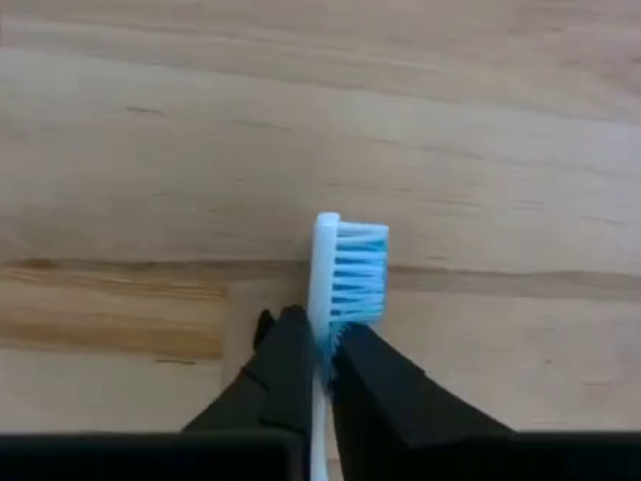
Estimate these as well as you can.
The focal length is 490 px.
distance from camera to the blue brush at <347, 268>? Roughly 9.8 centimeters.
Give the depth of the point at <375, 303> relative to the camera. 10.1 centimeters, roughly.
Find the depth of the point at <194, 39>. Around 9.7 centimeters.
